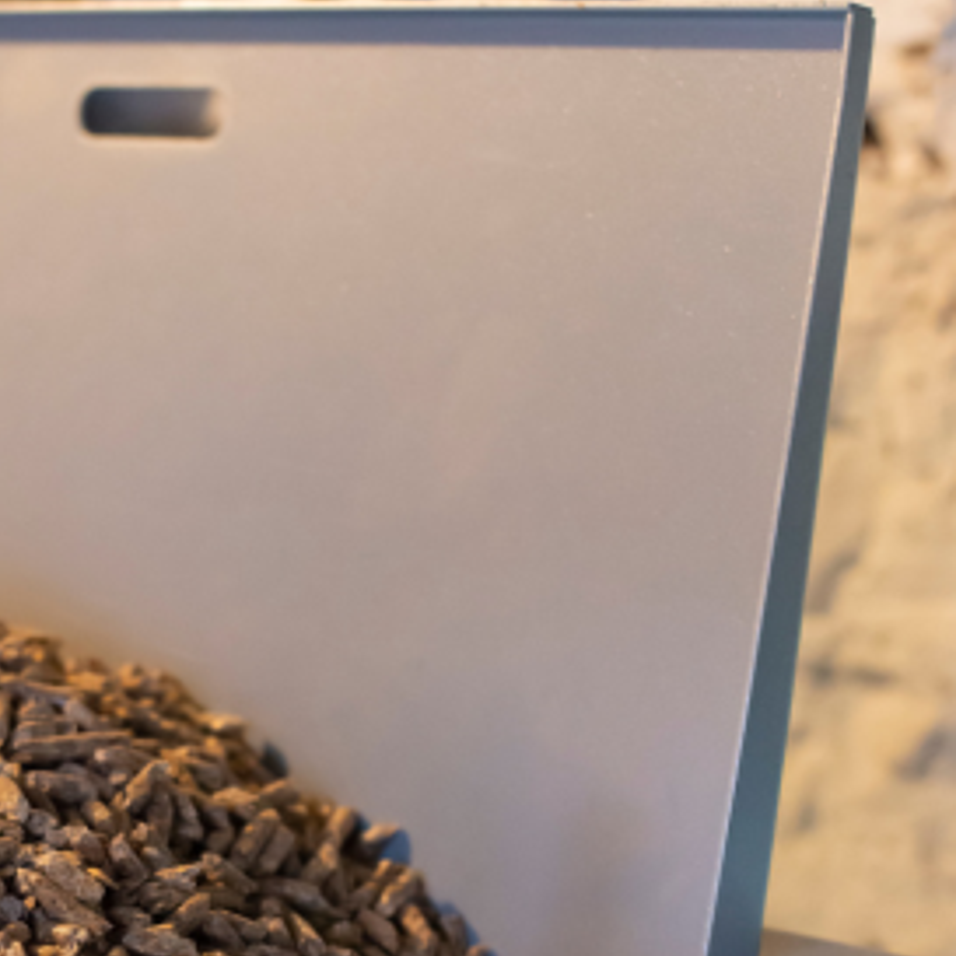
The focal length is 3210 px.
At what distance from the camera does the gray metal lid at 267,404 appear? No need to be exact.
Roughly 5 feet.
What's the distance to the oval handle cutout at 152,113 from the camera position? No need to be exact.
It's roughly 5 feet from the lens.
